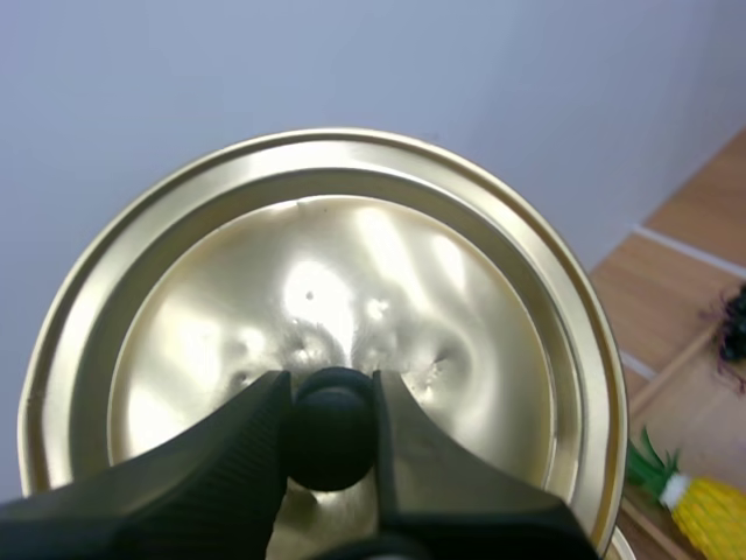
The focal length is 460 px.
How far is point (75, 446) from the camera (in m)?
0.14
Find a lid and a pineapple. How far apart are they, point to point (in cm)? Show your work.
Lid: pixel (304, 251), depth ≈ 15.5 cm
Pineapple: pixel (708, 508), depth ≈ 33.9 cm
Difference in the image plane ≈ 32.9 cm
Depth difference = 33.9 - 15.5 = 18.4 cm
Straight-line distance = √(difference in the image plane² + depth difference²) = √(32.9² + 18.4²) = 37.7 cm
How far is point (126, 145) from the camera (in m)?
0.23
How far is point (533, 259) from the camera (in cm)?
15.0
